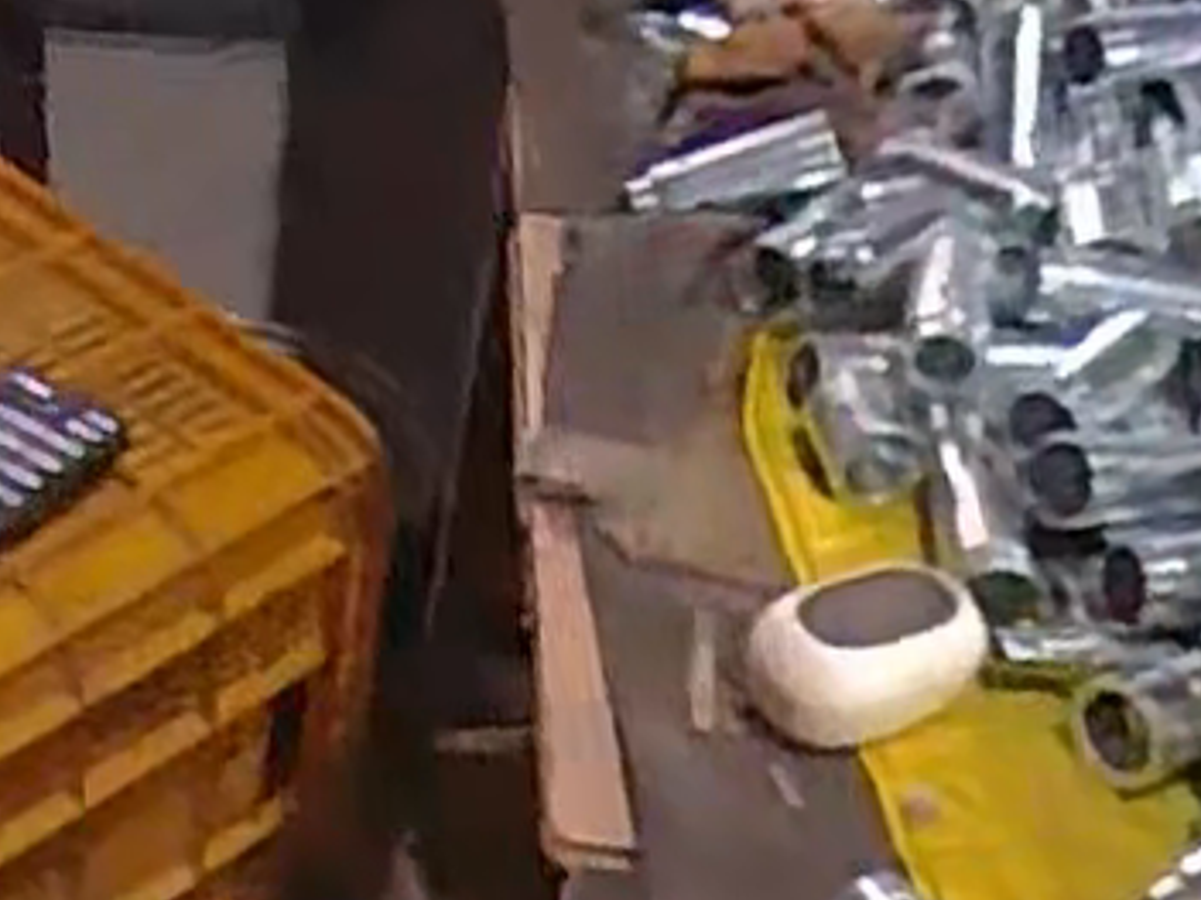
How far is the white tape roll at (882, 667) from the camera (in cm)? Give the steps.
Edges: (743, 656), (988, 656)
Real size ~ 6.4 cm
Apparent size = 988 - 743 = 245 px
Focal length ~ 2260 px
Distance from the camera = focal length * real size / apparent size = 2260 * 6.4 / 245 = 59.0 cm
